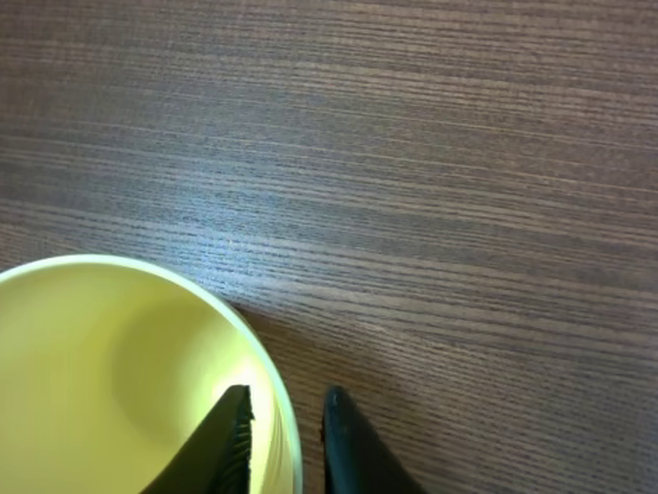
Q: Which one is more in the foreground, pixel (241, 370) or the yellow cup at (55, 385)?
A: the yellow cup at (55, 385)
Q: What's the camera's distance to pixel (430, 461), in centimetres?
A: approximately 15.1 cm
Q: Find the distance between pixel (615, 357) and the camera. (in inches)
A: approximately 6.0 in
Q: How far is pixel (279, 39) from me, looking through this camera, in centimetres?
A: approximately 18.2 cm
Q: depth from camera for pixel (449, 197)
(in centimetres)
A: approximately 16.6 cm
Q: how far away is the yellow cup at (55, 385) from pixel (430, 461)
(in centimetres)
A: approximately 11.7 cm
